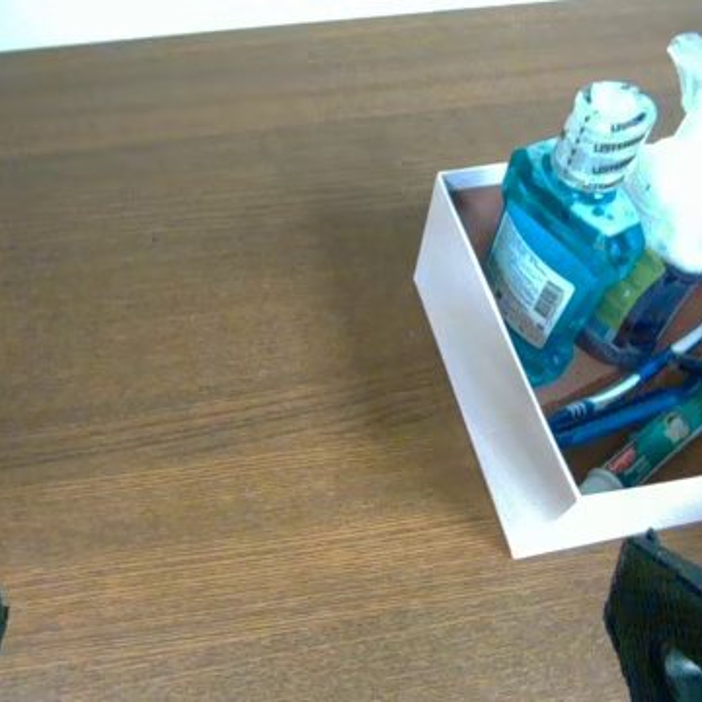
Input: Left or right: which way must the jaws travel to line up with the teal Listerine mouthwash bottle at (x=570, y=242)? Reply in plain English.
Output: The lateral correction needed for the teal Listerine mouthwash bottle at (x=570, y=242) is to the right.
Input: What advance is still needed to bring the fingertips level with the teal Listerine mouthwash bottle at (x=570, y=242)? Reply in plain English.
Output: The axial distance from the jaws to the teal Listerine mouthwash bottle at (x=570, y=242) is 20.8 centimeters.
